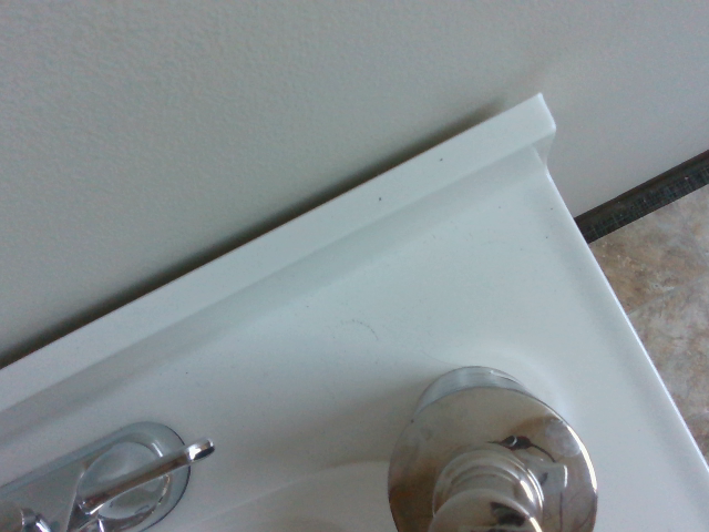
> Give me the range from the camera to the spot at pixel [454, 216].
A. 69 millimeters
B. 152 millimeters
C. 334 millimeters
C
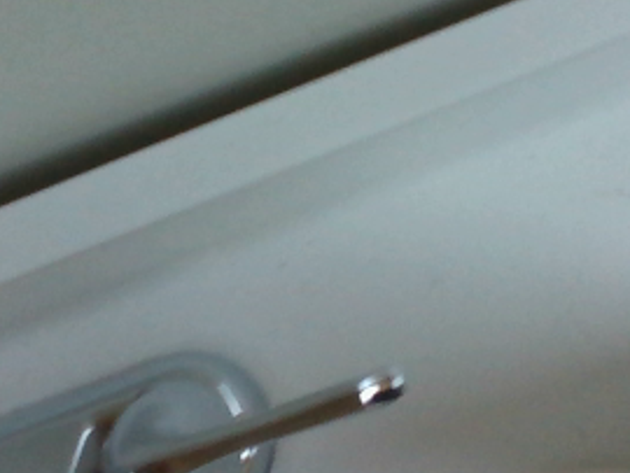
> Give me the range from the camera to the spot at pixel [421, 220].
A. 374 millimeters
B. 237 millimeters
A
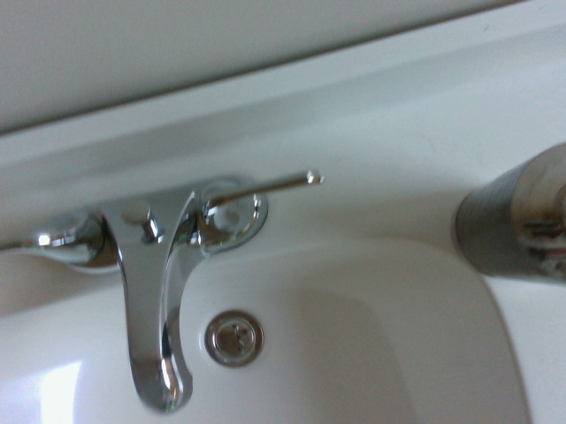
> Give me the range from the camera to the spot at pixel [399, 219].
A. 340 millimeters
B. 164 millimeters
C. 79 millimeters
A
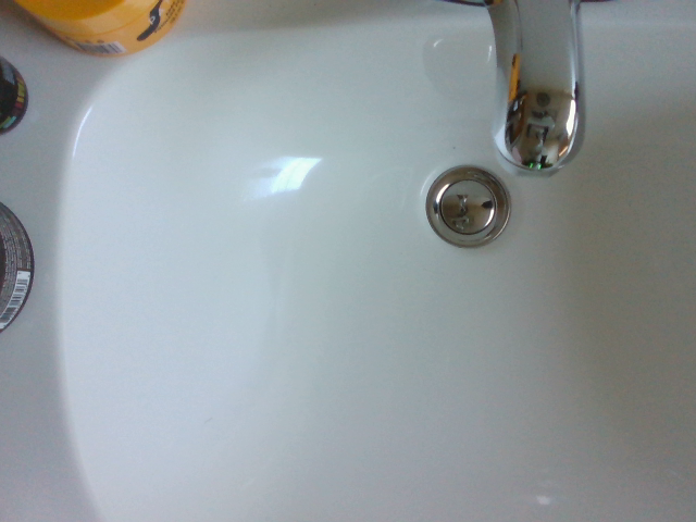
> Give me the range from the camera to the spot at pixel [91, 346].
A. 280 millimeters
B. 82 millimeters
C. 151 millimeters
A
